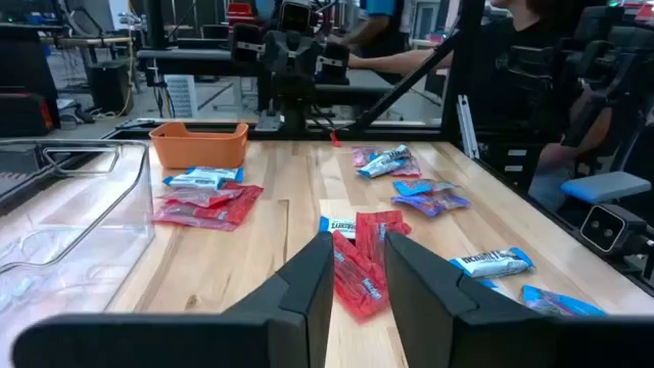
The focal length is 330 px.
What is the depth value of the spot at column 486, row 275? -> Around 34.2 centimeters
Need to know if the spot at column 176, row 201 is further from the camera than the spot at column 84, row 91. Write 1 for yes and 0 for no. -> 0
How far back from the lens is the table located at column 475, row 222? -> Around 44.5 centimeters
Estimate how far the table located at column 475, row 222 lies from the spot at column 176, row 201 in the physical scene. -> Around 40.7 centimeters
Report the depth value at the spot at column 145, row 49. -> Around 101.4 centimeters
